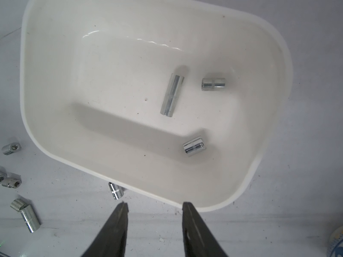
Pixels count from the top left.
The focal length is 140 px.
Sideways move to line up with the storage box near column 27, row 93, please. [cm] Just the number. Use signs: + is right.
-14.4

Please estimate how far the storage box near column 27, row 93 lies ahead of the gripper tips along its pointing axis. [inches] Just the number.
3.8

